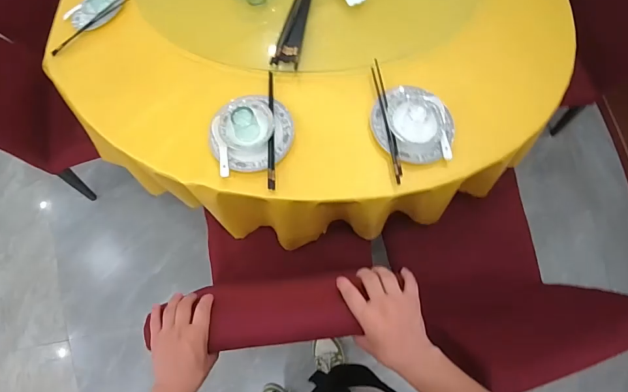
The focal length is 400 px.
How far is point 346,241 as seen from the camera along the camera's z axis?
1.04 metres

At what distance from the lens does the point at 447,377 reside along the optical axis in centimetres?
43.5

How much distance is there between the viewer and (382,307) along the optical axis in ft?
1.64

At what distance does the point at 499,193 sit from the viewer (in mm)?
1063

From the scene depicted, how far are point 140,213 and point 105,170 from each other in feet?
0.92

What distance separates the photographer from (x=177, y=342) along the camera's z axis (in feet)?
1.61

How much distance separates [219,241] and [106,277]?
822 mm

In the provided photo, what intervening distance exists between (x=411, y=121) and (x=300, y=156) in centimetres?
23.4

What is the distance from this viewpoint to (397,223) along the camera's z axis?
1.03 metres

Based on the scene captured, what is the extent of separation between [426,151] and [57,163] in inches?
50.18

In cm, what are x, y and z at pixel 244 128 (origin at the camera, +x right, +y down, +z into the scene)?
(-13.4, -13.4, 78.0)

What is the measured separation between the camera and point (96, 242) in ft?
5.20

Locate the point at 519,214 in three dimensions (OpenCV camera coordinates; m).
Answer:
(0.594, 0.032, 1.052)

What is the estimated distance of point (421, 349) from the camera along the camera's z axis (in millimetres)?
461

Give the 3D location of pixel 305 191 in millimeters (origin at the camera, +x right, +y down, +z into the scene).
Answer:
(-16, -9, 782)

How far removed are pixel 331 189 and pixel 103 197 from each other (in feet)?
4.25

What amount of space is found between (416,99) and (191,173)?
48.5cm

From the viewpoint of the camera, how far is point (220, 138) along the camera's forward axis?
789 mm
